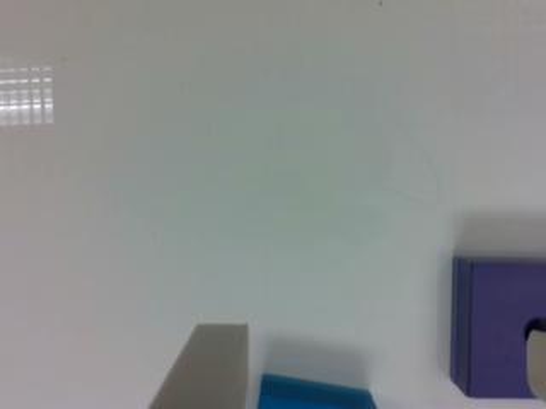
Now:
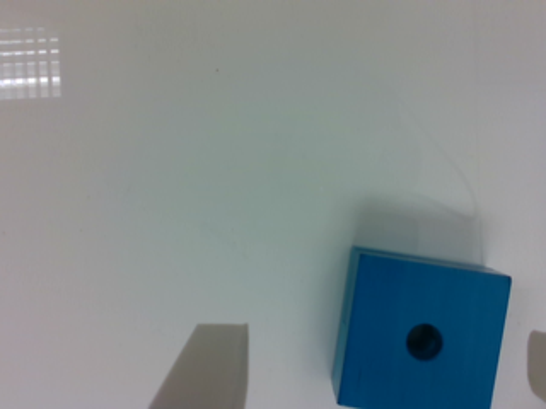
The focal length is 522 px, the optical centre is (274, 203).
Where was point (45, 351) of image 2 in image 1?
out of view
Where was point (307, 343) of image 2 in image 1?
out of view
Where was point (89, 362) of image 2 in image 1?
out of view
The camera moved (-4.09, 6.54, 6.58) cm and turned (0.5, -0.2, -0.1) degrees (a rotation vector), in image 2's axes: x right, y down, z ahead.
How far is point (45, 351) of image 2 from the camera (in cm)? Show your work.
Same point in image 1: out of view, so can't triangulate
Depth ≈ 27.7 cm
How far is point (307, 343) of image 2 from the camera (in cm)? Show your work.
Same point in image 1: out of view, so can't triangulate
Depth ≈ 27.6 cm
